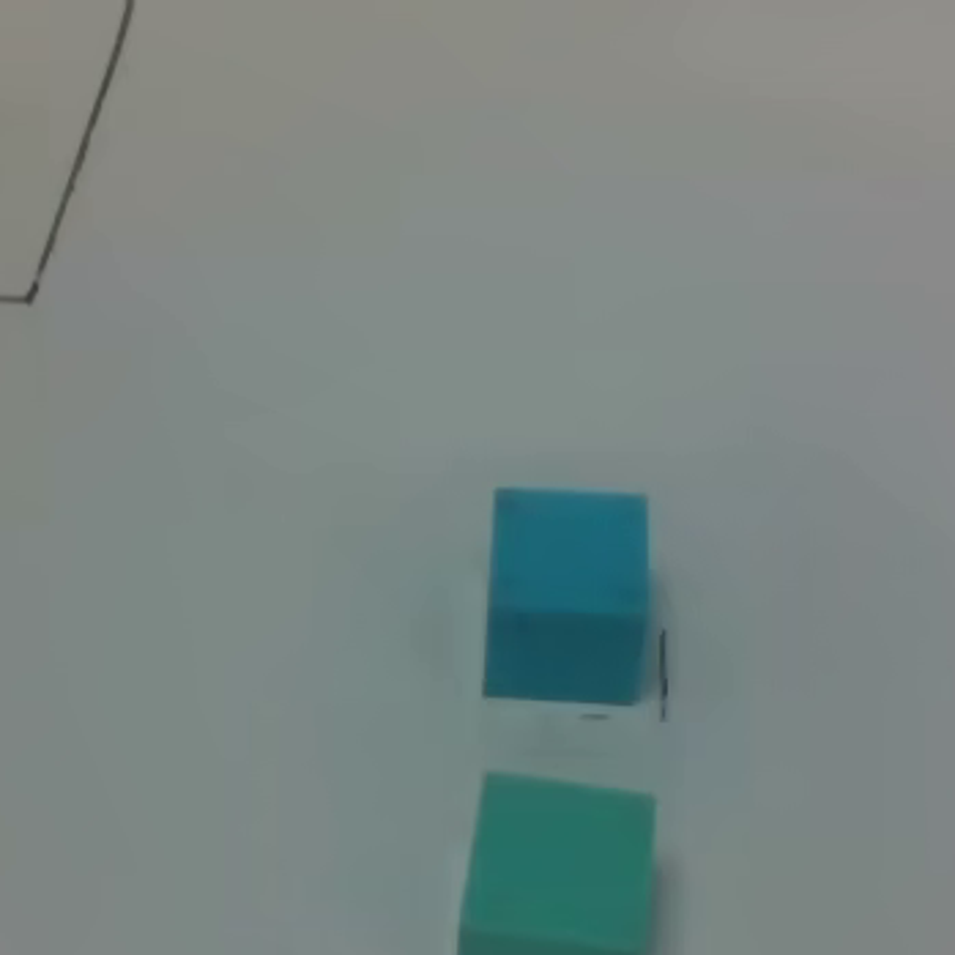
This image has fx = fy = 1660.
- In the image, should the teal cube at x=559, y=898 move up or down to reach the sky-blue cube at x=567, y=589?
= up
- Is the sky-blue cube at x=567, y=589 too wide for a parallel gripper with a 20 millimeters stroke?
= Yes
